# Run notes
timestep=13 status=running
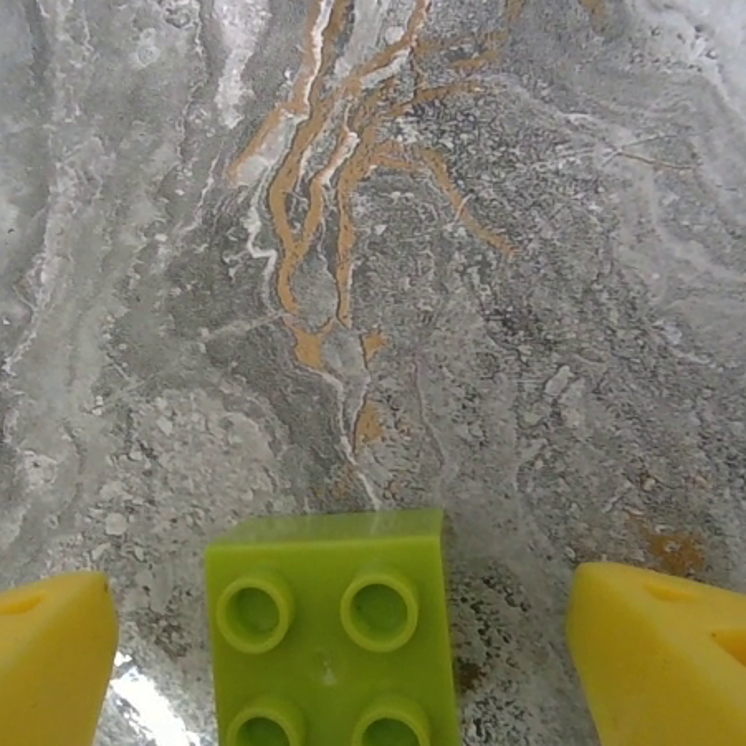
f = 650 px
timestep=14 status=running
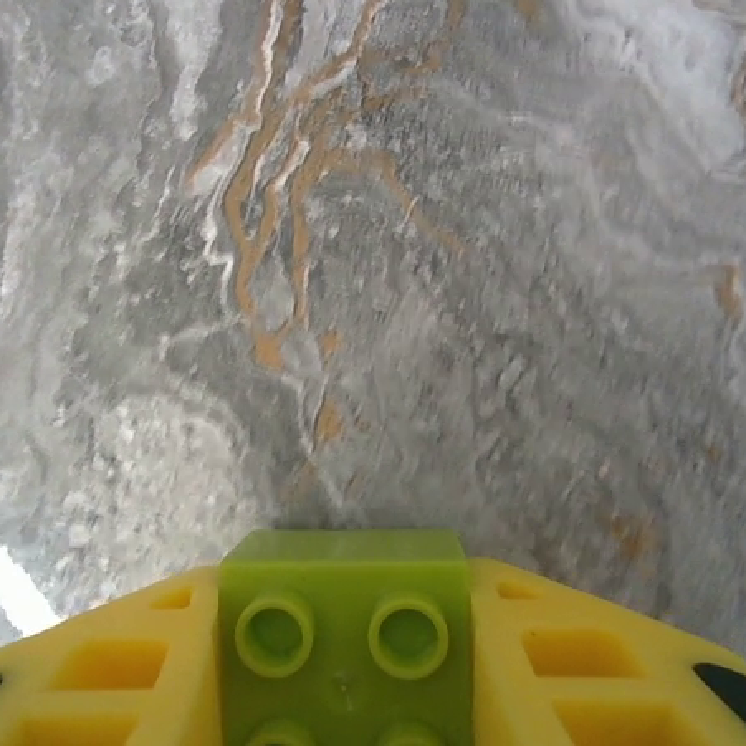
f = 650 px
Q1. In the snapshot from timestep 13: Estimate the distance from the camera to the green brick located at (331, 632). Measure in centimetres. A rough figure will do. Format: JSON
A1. {"estimate_cm": 8}

